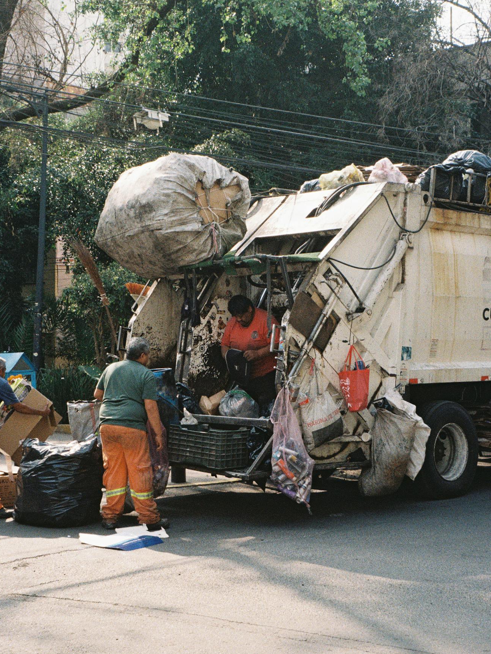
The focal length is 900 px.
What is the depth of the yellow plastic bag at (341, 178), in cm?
803.9
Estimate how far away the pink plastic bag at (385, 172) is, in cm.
782.4
